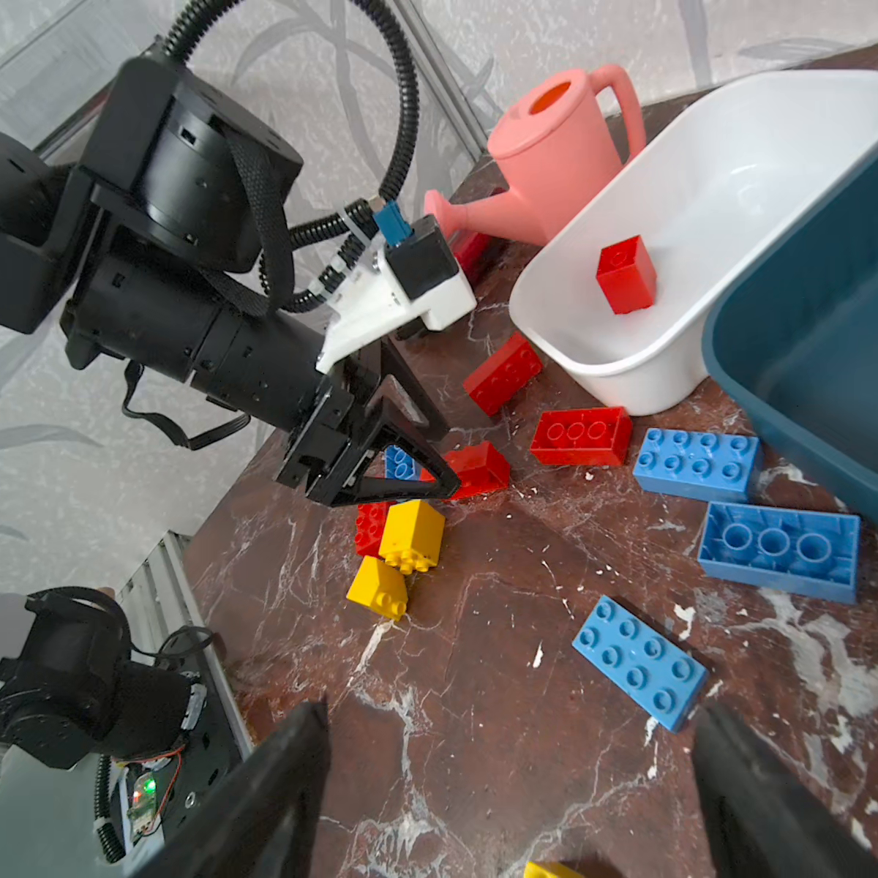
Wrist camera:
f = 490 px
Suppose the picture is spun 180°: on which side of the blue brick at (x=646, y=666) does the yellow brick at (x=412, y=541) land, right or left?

Right.

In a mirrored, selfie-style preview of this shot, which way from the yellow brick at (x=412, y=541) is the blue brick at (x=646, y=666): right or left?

Left.

